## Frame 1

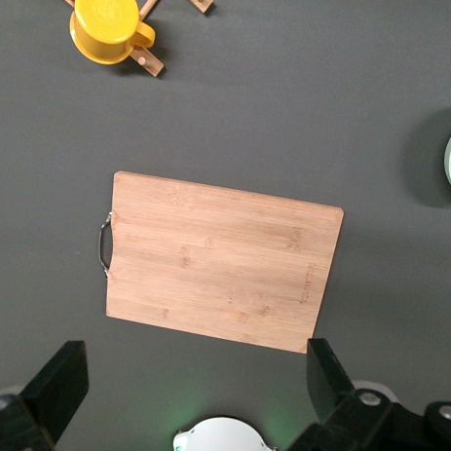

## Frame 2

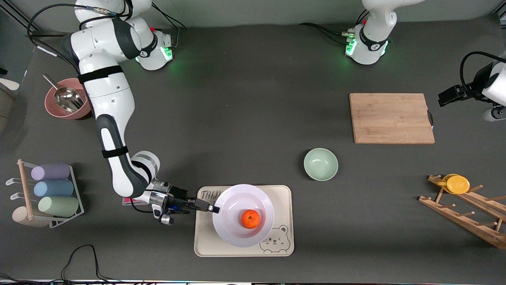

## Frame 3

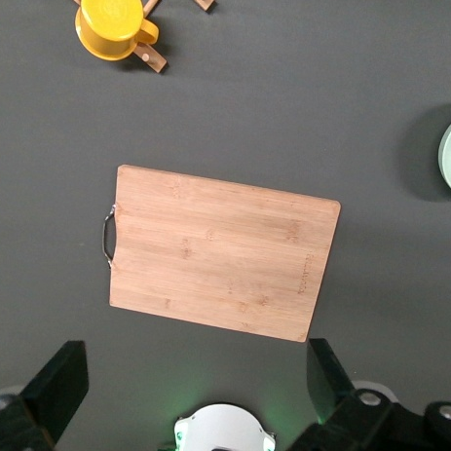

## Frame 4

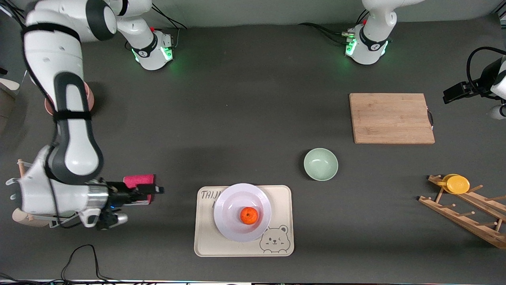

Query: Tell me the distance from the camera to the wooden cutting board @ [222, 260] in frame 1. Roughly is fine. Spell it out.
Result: Twenty-two inches.
